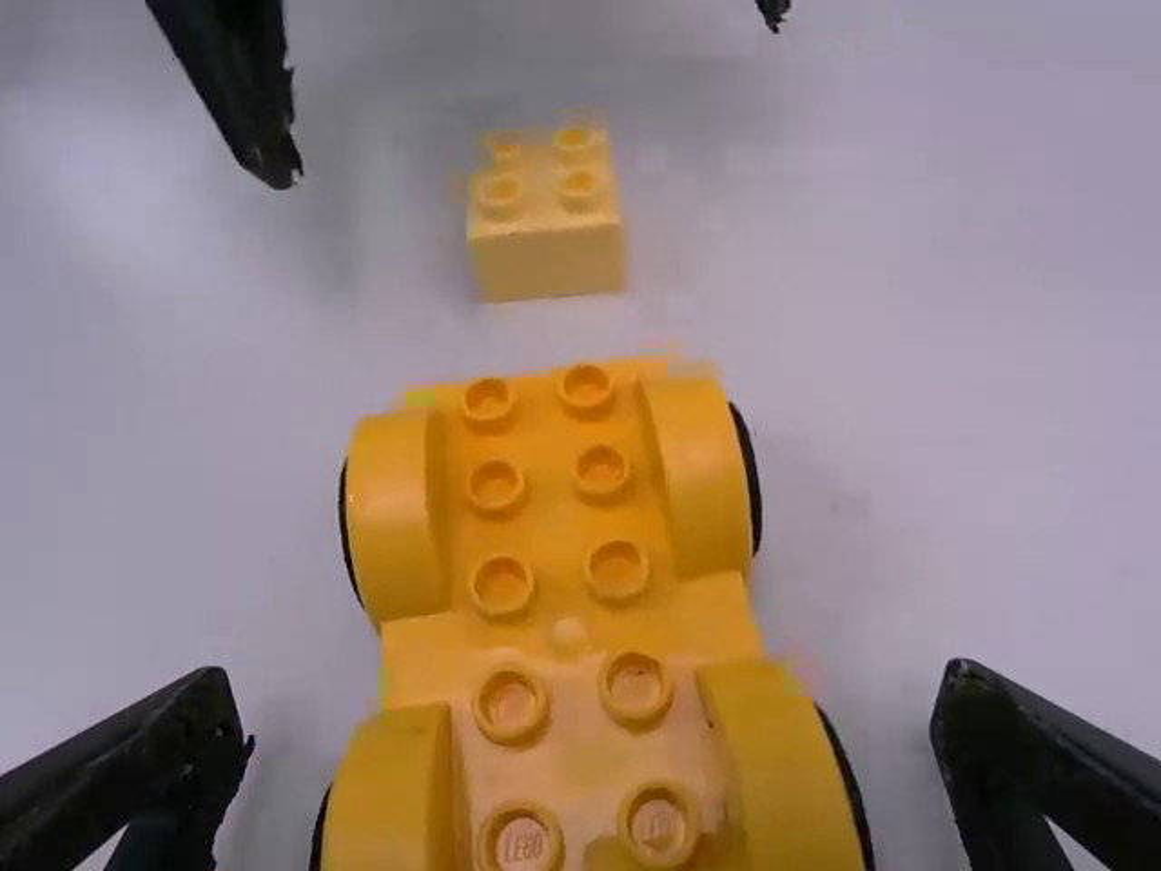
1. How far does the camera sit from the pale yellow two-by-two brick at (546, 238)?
~14.6 centimetres
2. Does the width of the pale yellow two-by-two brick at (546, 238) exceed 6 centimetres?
no
